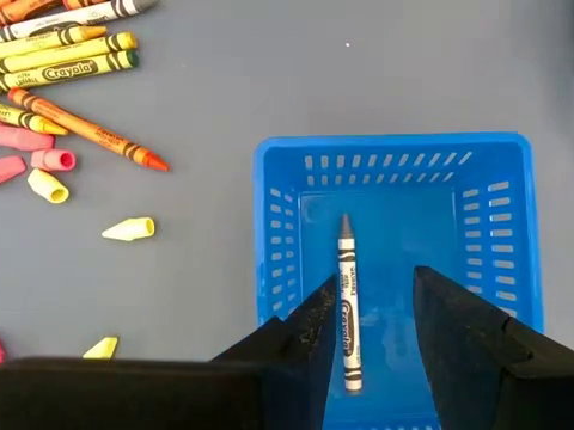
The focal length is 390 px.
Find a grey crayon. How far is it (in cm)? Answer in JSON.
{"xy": [349, 313], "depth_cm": 19.5}
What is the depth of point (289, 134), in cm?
21.4
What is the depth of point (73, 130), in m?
0.20
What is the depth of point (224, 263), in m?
0.21
